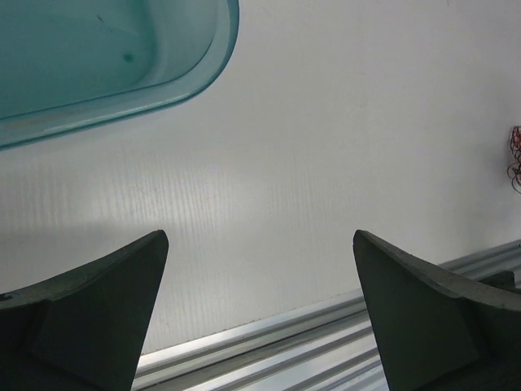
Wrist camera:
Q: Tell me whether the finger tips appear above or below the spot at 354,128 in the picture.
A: Below
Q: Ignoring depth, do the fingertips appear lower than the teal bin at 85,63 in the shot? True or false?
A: True
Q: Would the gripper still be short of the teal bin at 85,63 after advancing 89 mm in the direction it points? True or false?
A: True
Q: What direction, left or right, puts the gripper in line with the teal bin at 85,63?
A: left
